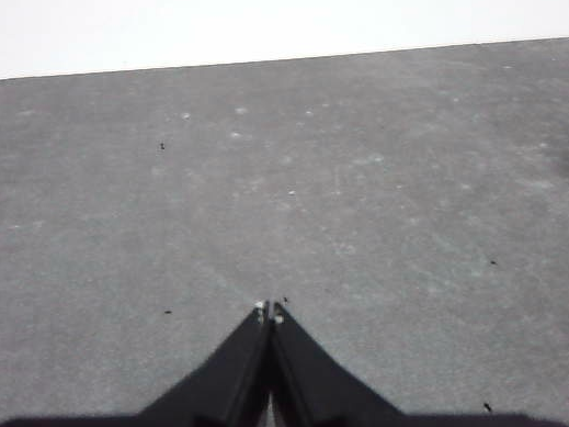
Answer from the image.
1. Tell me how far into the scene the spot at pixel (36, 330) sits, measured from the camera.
Approximately 0.289 metres.
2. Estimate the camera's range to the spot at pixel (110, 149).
Approximately 0.500 metres.
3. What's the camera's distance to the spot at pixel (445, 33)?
Approximately 0.810 metres.
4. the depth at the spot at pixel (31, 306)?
Approximately 0.306 metres.
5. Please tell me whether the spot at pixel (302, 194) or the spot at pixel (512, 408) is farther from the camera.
The spot at pixel (302, 194).
